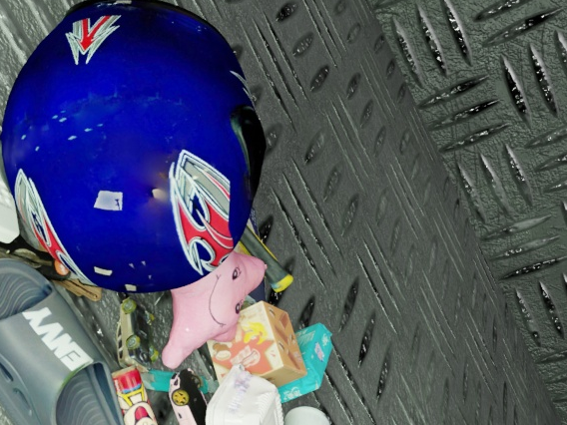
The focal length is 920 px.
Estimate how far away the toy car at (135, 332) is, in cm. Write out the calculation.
Edges: (127, 295), (127, 366)
Physical span across the view ≈ 8.0 cm
Span in the image = 366 - 295 = 71 px
Depth = focal length · physical span / span in the image = 920 · 8.0 / 71 = 103.7 cm
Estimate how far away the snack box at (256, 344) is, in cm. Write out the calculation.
Edges: (207, 345), (298, 345)
Physical span across the view ≈ 11.9 cm
Span in the image = 298 - 207 = 91 px
Depth = focal length · physical span / span in the image = 920 · 11.9 / 91 = 120.3 cm
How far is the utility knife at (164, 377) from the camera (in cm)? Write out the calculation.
Edges: (141, 378), (217, 387)
Physical span across the view ≈ 9.3 cm
Span in the image = √((217 - 141)² + (387 - 378)²) = 77 px
Depth = focal length · physical span / span in the image = 920 · 9.3 / 77 = 111.1 cm
